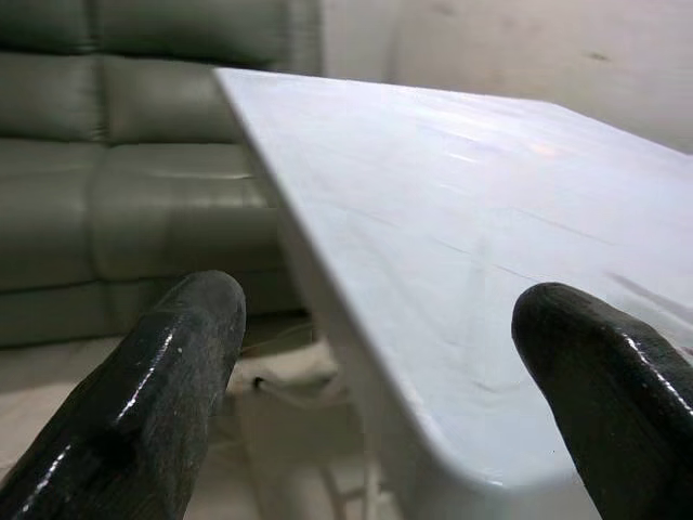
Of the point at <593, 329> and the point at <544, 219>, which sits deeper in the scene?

point at <544, 219>

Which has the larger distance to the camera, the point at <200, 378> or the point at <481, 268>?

point at <481, 268>

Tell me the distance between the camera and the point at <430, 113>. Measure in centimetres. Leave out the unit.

67.9

